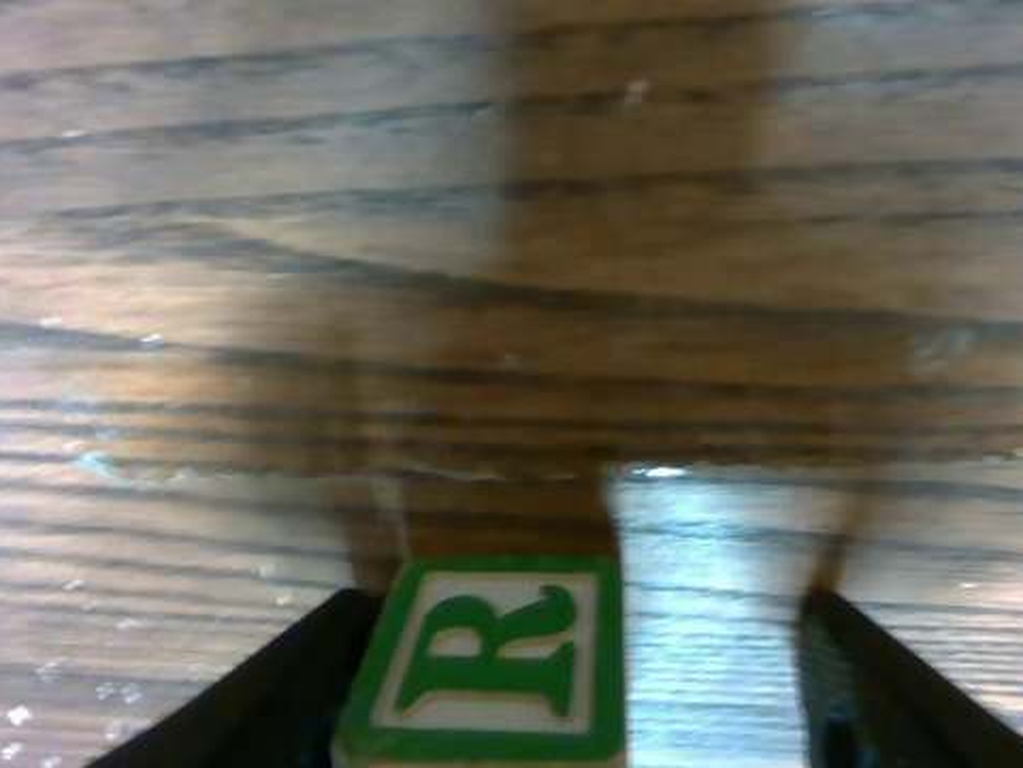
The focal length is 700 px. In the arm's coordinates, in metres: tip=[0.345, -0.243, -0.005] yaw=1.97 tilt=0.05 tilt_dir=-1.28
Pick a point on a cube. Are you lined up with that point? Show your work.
Cube: at (491, 683)
Going straight down, the gripper lands at: (570, 614)
Gap right in the image ≈ -0.007 m
Gap up in the image ≈ 0.011 m, after correcting for the viewing angle (in raw pixels, the point is below the landing spot)
Image right, in the arm's axes = (cos(yaw), sin(yaw)) = (cos(1.97), sin(1.97)) = (-0.389, 0.921)
Image up, in the arm's axes = (-sin(yaw), cos(yaw)) = (-0.921, -0.389)
Move = gap right · image right + gap up · image up = -0.007 · (-0.389, 0.921) + 0.011 · (-0.921, -0.389) = (-0.007, -0.011) m
Goal = tip + move = (0.345, -0.243) + (-0.007, -0.011) = (0.338, -0.254) m
Length of the move = √((-0.007)² + (-0.011)²) = 0.013 m
Lined up (within 0.02 m)? 0.013 < 0.02, so yes
